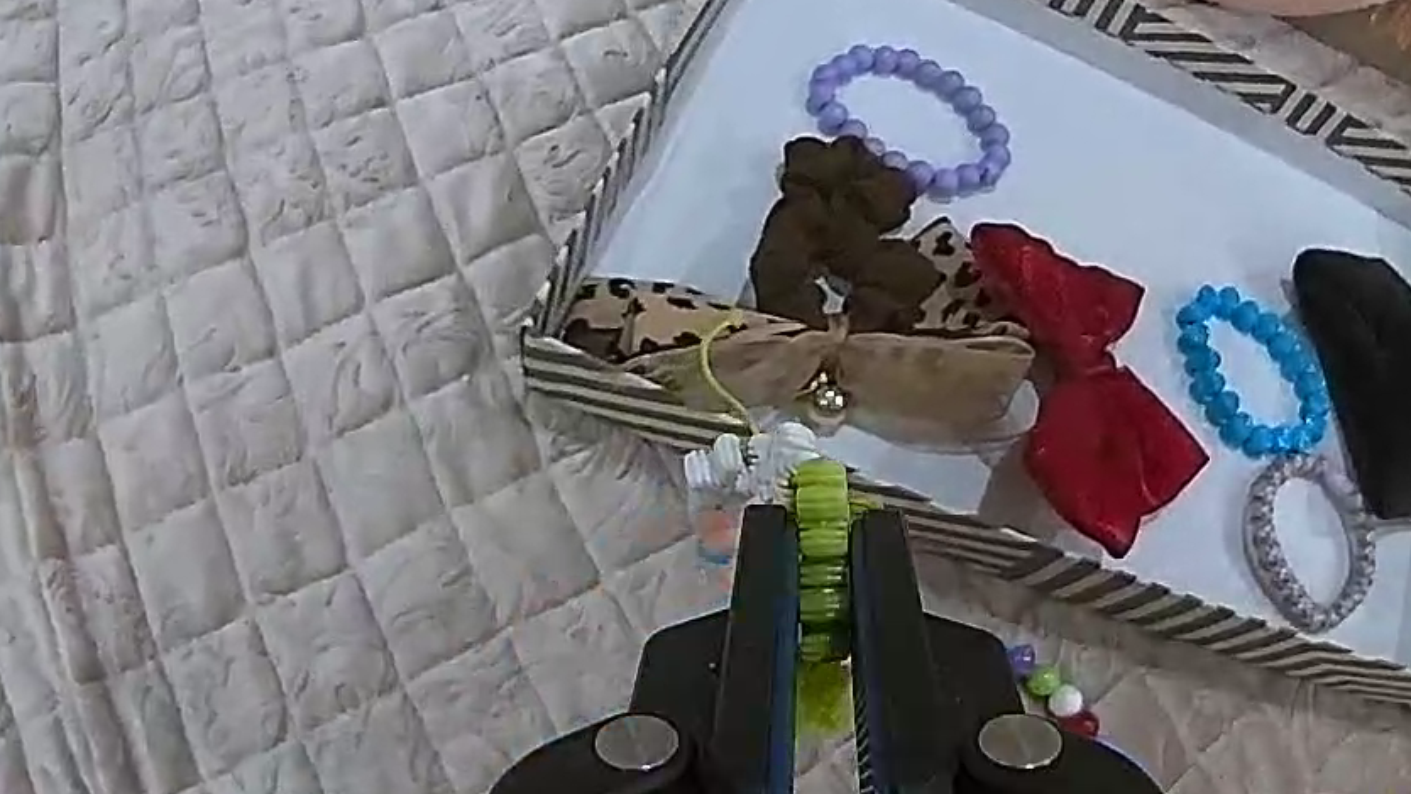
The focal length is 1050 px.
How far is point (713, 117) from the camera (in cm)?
35.2
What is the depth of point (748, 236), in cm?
33.0
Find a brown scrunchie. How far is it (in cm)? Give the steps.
Position in the image: (841, 207)
Edge pixels: (770, 212), (930, 262)
Span in the image = √((930 − 770)² + (262 − 212)²) = 168 px
Physical span ≈ 5.0 cm
Distance from the camera = focal length × physical span ÷ span in the image = 1050 × 5.0 ÷ 168 = 31.2 cm
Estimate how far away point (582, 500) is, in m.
0.278
